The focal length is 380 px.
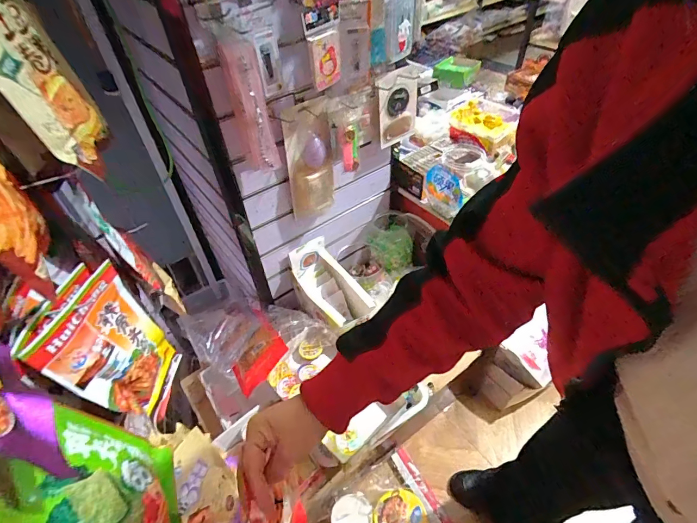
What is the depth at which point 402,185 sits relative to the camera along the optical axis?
103.1cm

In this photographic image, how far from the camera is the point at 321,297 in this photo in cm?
96.8

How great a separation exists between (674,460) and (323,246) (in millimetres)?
835

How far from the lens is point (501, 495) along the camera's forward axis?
0.996m

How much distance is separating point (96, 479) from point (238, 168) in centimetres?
55.4

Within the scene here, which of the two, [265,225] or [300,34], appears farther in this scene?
[265,225]

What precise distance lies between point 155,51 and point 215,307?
69.3 centimetres

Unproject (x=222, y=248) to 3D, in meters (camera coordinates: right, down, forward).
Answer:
(-0.373, -0.039, 1.124)

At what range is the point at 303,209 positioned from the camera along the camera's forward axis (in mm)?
884

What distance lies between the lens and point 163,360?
0.582m

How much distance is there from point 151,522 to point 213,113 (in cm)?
60.1

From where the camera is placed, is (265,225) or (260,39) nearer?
(260,39)

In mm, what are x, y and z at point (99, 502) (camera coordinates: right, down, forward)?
(-211, 204, 323)

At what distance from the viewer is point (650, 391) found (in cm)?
20.4

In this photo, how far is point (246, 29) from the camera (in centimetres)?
55.7

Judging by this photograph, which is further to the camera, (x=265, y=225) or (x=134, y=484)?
(x=265, y=225)

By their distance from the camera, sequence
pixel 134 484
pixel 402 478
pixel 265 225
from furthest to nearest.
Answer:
pixel 402 478, pixel 265 225, pixel 134 484

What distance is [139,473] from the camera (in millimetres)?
384

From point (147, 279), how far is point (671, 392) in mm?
627

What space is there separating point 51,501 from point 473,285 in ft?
1.249

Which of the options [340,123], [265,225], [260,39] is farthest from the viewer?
[265,225]

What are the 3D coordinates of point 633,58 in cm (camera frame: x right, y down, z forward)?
(14.0, -9.9, 18.7)

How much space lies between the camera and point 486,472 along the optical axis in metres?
1.033
